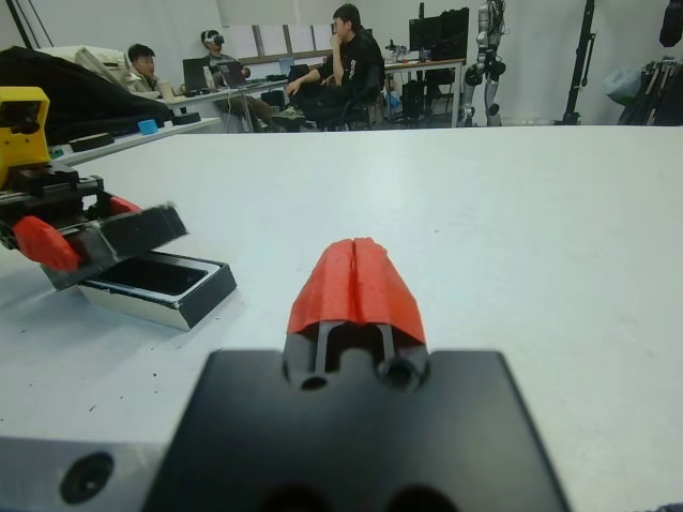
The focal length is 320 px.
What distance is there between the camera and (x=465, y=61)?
2427 mm

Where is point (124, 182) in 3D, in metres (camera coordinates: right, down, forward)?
(-0.374, -0.126, 0.570)

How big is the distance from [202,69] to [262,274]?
2636 millimetres

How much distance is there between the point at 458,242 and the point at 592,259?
90 mm

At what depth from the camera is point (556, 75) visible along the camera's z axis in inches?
93.87

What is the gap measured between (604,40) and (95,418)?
3103mm

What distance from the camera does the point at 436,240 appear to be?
26.4 centimetres

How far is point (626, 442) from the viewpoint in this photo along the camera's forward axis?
110 mm

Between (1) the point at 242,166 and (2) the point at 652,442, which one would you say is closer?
(2) the point at 652,442

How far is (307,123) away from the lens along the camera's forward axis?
2.62 meters

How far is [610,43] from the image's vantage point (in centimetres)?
209.5

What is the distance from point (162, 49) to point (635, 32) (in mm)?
3396

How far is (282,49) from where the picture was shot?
3.46 m

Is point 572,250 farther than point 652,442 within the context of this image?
Yes

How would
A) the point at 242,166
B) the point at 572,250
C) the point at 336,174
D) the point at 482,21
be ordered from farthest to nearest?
the point at 482,21 > the point at 242,166 > the point at 336,174 > the point at 572,250

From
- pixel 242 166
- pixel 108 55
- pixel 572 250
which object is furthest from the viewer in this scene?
pixel 108 55

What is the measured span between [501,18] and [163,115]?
193.1 centimetres

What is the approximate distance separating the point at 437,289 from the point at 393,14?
3.56m

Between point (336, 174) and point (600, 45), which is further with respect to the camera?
point (600, 45)

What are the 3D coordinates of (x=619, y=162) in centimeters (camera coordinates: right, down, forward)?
(33.2, -11.2, 37.5)

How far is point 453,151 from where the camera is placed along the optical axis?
499 millimetres

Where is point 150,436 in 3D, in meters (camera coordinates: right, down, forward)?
(-0.086, 0.082, 0.142)

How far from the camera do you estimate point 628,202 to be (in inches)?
11.00
